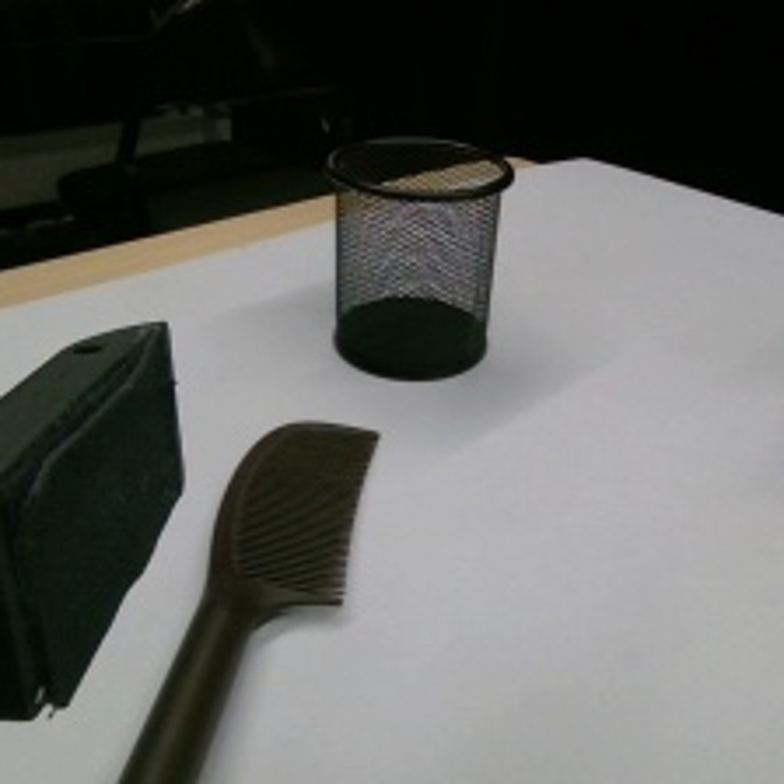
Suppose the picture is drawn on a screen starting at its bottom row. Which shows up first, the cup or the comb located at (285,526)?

The comb.

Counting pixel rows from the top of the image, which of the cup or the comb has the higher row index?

The comb.

